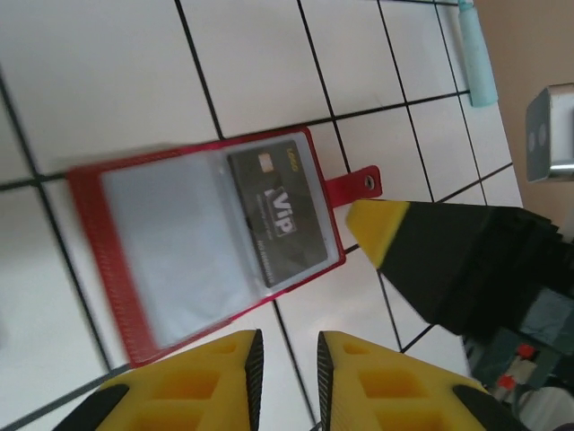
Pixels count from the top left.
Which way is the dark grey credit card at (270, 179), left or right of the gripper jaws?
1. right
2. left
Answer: 2
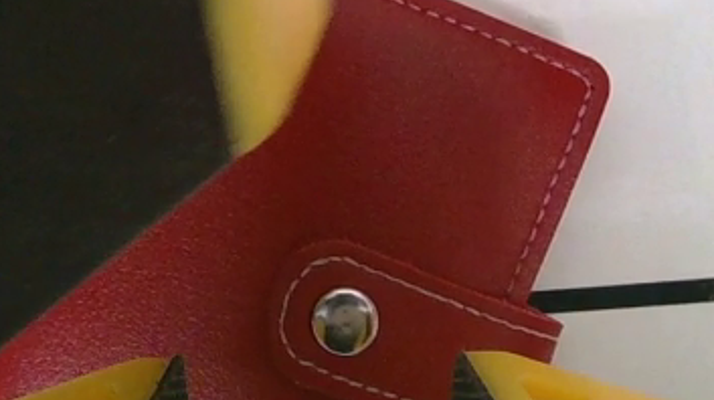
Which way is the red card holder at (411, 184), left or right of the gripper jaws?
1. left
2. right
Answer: 2
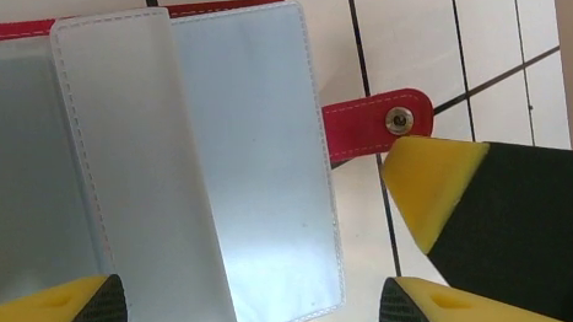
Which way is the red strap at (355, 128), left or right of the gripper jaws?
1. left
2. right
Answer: 2
